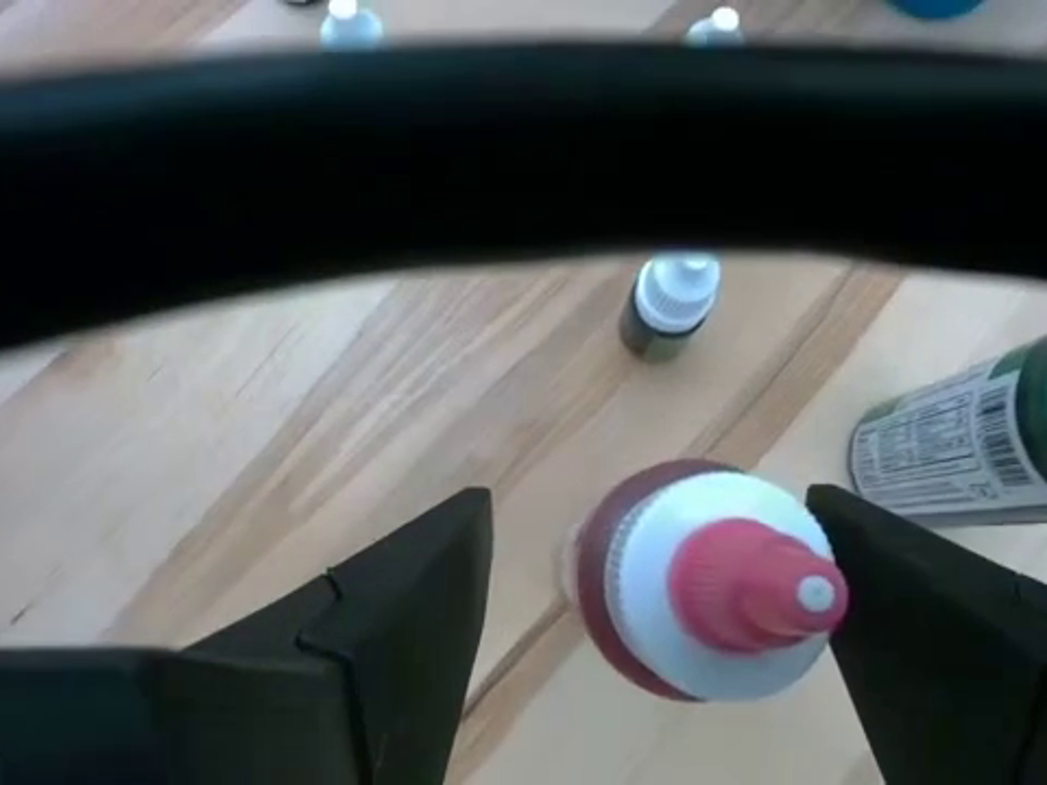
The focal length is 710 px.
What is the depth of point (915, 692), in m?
0.076
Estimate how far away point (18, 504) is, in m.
0.175
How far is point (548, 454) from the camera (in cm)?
18.5
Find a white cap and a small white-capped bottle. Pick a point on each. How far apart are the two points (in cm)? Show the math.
White cap: pixel (679, 280), depth: about 16.1 cm
Small white-capped bottle: pixel (354, 31), depth: about 19.6 cm
Difference in the image plane: about 11.4 cm
Depth difference = 19.6 - 16.1 = 3.5 cm
Straight-line distance = sqrt(difference in the image plane^2 + depth difference^2) = sqrt(11.4^2 + 3.5^2) = 11.9 cm
